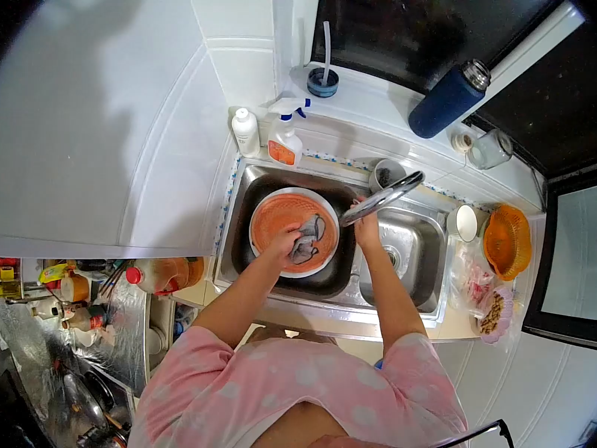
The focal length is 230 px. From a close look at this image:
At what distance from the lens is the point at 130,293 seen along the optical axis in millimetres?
621

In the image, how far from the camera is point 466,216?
2.130 feet

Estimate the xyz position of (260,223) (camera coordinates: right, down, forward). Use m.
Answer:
(-0.127, -0.003, 0.762)

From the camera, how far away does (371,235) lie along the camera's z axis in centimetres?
52.5

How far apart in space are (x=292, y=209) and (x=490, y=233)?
0.780m

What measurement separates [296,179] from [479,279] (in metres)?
0.761

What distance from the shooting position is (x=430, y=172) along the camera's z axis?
650 millimetres

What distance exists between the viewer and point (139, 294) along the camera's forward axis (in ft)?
2.034

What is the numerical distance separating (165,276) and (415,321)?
0.551 meters

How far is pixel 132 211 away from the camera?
25.9 centimetres

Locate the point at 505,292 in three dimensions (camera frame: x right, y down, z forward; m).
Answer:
(0.846, 0.273, 0.618)

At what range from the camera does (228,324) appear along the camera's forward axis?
0.408 meters

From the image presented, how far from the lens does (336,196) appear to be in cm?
77.6

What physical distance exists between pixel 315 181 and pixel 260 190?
7.29 inches

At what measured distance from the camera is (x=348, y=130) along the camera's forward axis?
21.40 inches

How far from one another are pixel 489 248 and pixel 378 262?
1.876 ft

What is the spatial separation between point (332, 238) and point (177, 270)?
1.634ft

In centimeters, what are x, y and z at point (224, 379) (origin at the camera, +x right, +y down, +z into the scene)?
(-10.2, 20.6, 24.4)
